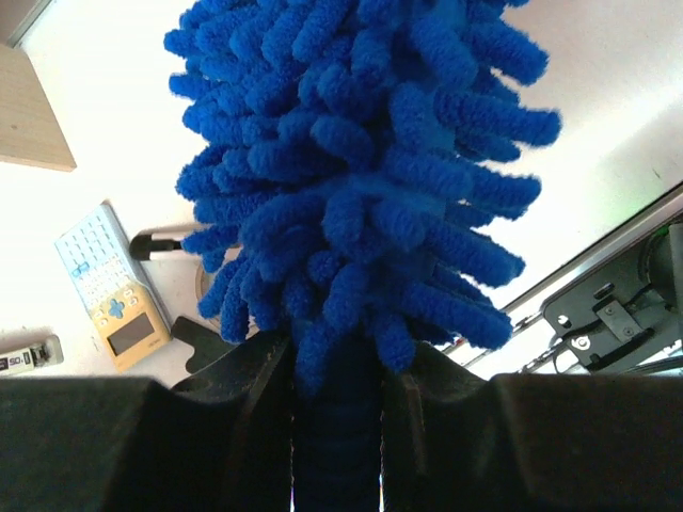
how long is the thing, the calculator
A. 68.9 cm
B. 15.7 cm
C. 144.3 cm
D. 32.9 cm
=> B
